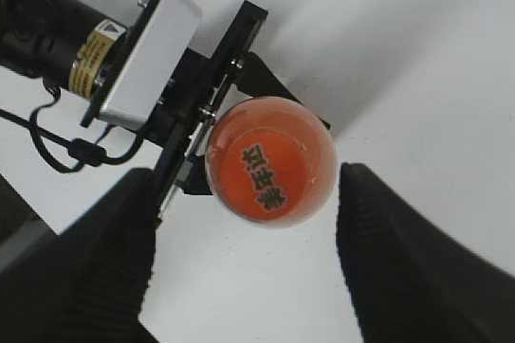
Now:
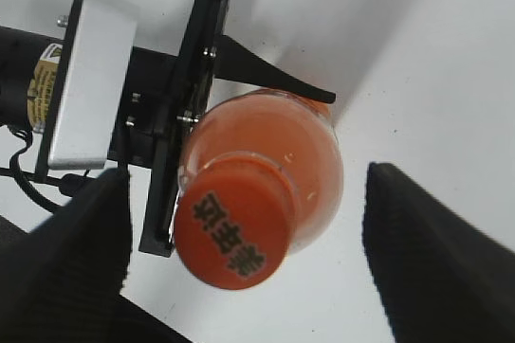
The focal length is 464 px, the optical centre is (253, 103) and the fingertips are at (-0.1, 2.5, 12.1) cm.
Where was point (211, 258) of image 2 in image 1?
[247, 192]
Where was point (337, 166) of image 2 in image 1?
[333, 166]
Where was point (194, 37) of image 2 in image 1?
[227, 47]
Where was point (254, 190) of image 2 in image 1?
[290, 148]
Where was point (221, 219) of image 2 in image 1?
[261, 164]
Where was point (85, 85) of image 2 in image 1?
[147, 56]
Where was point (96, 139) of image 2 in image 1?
[142, 104]
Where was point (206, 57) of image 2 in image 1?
[232, 66]
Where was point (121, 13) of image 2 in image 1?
[191, 11]
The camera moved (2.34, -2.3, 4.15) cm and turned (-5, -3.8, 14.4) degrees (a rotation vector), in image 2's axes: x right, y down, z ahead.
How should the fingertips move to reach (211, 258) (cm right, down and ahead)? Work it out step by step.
Match in image 1: (247, 192)
Lens distortion: small
Without the rotation = (247, 192) rotated by (5, 3.8, -14.4) degrees = (294, 146)
Parallax in y = 146 - 258 = -112 px
Pixels from centre = 146 - 103 = 43 px
Depth = (focal length · move down - pixels from centre · move ahead) / parallax = (464 · (-2.3) - 43 · 4.15) / (-112) = (-1067.2 - 178.45) / (-112) = -1245.65 / (-112) = 11.1 cm
Right of the camera = (x - centre x) · depth / focal length = (211 - 253) · 11.1 / 464 = -1.0 cm
Down from the camera = (y - centre y) · depth / focal length = (258 - 103) · 11.1 / 464 = 3.7 cm
Offset = (right, down, depth) - fingertips = (-1.0, 3.7, 11.1) - (-0.1, 2.5, 12.1) = (-0.9, 1.2, -1.0) cm
If I closed now, would that point be between the fingertips? yes
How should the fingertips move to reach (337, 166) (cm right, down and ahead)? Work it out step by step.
Match in image 1: (333, 166)
Lens distortion: small
Without the rotation = (333, 166) rotated by (5, 3.8, -14.4) degrees = (372, 100)
Parallax in y = 100 - 166 = -66 px
Pixels from centre = 100 - 103 = -3 px
Depth = (focal length · move down - pixels from centre · move ahead) / parallax = (464 · (-2.3) - (-3) · 4.15) / (-66) = (-1067.2 - (-12.45)) / (-66) = -1054.75 / (-66) = 16.0 cm
Right of the camera = (x - centre x) · depth / focal length = (337 - 253) · 16.0 / 464 = 2.9 cm
Down from the camera = (y - centre y) · depth / focal length = (166 - 103) · 16.0 / 464 = 2.2 cm
Offset = (right, down, depth) - fingertips = (2.9, 2.2, 16.0) - (-0.1, 2.5, 12.1) = (3.0, -0.3, 3.9) cm
If I closed now, would that point be between the fingertips? no
